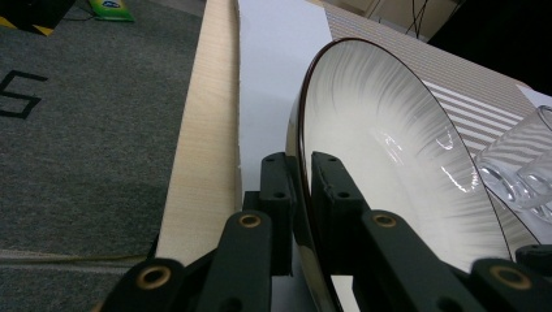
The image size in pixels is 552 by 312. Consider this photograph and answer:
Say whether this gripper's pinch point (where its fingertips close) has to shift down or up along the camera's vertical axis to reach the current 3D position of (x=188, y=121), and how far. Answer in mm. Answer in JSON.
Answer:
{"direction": "up", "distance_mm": 36}

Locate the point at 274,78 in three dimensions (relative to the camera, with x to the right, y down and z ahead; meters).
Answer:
(-0.001, -0.076, 0.274)

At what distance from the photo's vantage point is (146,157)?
915 mm

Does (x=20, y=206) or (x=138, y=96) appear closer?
(x=20, y=206)

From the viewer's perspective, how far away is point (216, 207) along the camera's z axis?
192mm

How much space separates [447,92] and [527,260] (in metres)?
0.309

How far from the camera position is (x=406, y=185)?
8.29 inches

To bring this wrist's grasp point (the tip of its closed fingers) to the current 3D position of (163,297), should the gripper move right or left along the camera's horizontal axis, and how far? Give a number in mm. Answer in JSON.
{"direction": "left", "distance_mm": 30}

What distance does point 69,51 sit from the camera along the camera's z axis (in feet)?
3.513

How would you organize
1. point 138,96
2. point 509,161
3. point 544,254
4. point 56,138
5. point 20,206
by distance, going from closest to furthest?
point 544,254 < point 509,161 < point 20,206 < point 56,138 < point 138,96

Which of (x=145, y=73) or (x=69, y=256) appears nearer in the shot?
(x=69, y=256)

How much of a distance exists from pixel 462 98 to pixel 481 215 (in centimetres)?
29.4

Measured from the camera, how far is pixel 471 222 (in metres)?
0.202

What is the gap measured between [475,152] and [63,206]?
0.906 meters

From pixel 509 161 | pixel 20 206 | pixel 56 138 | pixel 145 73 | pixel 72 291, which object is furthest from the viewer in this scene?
pixel 145 73

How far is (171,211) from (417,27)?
2.005 meters

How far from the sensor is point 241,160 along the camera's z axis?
20.1 centimetres

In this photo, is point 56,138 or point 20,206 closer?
point 20,206

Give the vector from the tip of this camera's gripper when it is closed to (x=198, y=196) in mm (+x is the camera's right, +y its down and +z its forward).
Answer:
(-62, 20, 78)

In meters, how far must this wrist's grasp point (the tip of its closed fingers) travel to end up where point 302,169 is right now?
0.022

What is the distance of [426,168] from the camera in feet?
0.706

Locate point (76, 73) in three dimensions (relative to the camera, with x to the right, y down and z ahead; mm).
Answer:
(-725, -304, 1019)

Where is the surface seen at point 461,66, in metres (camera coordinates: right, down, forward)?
(0.349, -0.169, 0.525)

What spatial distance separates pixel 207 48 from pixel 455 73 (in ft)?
1.401

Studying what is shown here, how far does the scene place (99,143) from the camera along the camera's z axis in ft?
2.904

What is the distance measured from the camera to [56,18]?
1.134m

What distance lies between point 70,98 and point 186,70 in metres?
0.465
